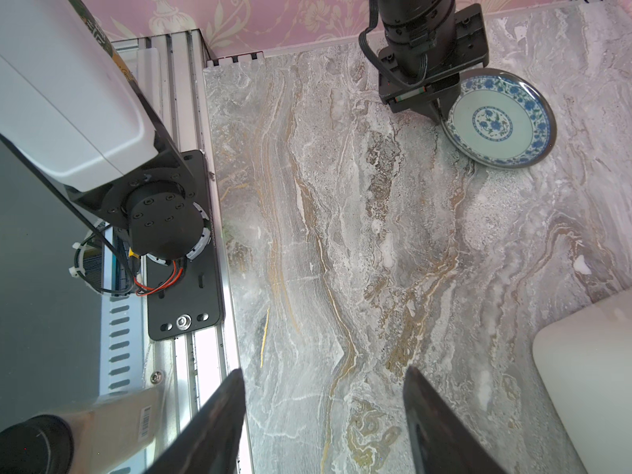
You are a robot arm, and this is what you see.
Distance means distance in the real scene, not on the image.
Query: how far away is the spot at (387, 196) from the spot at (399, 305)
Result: 0.12 m
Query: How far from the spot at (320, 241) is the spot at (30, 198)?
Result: 0.34 m
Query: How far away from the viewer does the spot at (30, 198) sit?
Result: 0.32 m
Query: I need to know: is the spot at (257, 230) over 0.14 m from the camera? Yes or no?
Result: yes
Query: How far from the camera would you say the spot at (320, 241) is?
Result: 0.30 m
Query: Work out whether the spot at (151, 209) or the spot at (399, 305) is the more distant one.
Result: the spot at (399, 305)
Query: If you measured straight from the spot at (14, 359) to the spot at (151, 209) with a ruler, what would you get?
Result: 0.23 m
